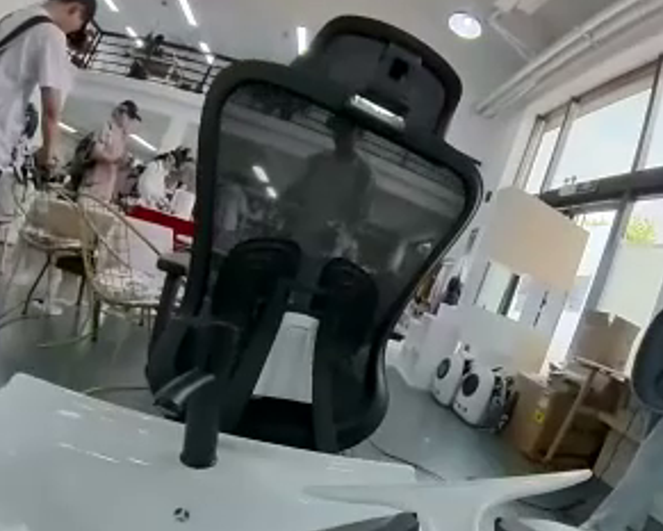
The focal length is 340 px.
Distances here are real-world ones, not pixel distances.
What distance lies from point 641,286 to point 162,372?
341.6 cm

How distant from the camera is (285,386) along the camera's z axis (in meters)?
0.60

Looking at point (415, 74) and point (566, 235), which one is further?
point (566, 235)

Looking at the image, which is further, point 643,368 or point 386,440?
point 386,440

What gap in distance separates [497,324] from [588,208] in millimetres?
2110

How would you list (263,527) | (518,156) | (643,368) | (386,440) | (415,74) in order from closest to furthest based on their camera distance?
(263,527), (415,74), (643,368), (386,440), (518,156)

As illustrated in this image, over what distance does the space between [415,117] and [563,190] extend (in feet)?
14.28

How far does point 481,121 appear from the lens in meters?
6.05

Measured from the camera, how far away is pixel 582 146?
3.94 m

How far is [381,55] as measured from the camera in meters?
0.56

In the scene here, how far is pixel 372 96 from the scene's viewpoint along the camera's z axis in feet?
1.80

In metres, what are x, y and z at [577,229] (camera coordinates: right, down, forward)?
(2.248, -0.464, 2.742)

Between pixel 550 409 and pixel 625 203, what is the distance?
8.356ft

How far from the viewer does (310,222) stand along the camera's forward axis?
65.3 cm

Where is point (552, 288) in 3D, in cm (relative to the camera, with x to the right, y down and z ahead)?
(198.9, 13.1, 272.6)

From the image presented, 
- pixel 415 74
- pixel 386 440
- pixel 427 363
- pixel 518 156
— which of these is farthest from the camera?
pixel 518 156

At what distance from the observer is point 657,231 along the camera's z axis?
2.29 meters

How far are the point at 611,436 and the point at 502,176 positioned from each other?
4.68 m

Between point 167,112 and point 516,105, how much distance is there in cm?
588.4

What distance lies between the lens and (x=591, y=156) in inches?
144.34

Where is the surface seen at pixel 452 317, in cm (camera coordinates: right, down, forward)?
(98.7, 41.7, 272.5)

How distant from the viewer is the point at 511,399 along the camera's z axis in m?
2.06
